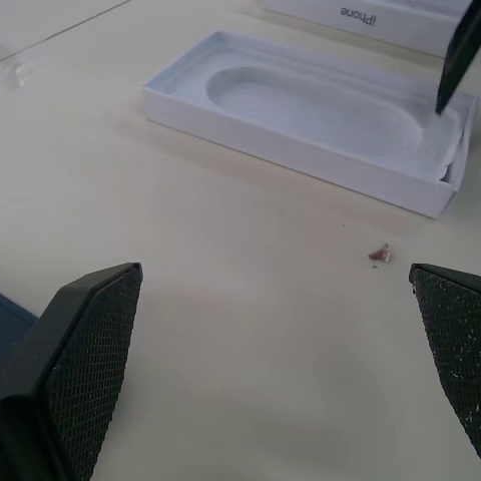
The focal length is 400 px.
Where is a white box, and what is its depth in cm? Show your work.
Pixel: (302, 150)
Endpoints: (154, 76), (466, 160)
Apparent size = √((466 − 154)² + (160 − 76)²) = 323 px
Real size ≈ 18.2 cm
Depth = focal length × real size / apparent size = 400 × 18.2 / 323 = 22.5 cm
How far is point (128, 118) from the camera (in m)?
0.24
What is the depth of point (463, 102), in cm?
24.0
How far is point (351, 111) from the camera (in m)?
0.25
